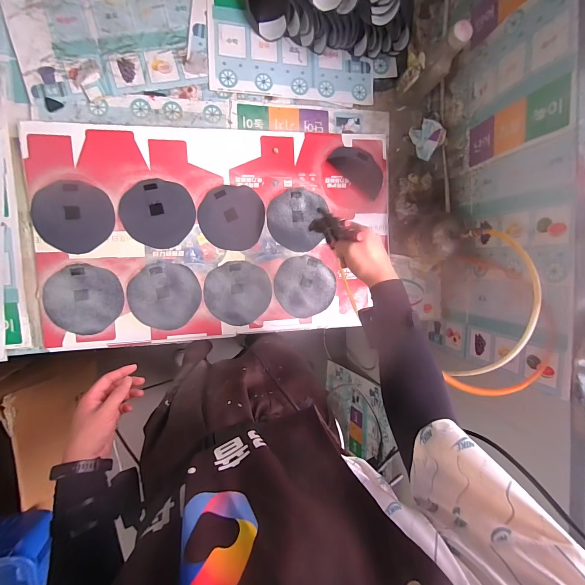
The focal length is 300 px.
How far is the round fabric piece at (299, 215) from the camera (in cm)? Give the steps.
Edge pixels: (297, 187), (297, 253)
Physical size ~ 15.3 cm
Size in pixels = 253 - 187 = 66 px
Distance from the camera = focal length * physical size / size in pixels = 300 * 15.3 / 66 = 69.5 cm
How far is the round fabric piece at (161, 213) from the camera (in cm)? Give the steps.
Edge pixels: (118, 213), (196, 213)
Physical size ~ 16.9 cm
Size in pixels = 196 - 118 = 78 px
Distance from the camera = focal length * physical size / size in pixels = 300 * 16.9 / 78 = 65.0 cm
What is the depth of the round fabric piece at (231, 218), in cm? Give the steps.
Edge pixels: (197, 218), (265, 218)
Physical size ~ 15.1 cm
Size in pixels = 265 - 197 = 68 px
Distance from the camera = focal length * physical size / size in pixels = 300 * 15.1 / 68 = 66.6 cm
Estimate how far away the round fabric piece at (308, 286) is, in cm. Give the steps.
Edge pixels: (304, 254), (304, 318)
Physical size ~ 15.3 cm
Size in pixels = 318 - 254 = 64 px
Distance from the camera = focal length * physical size / size in pixels = 300 * 15.3 / 64 = 71.7 cm
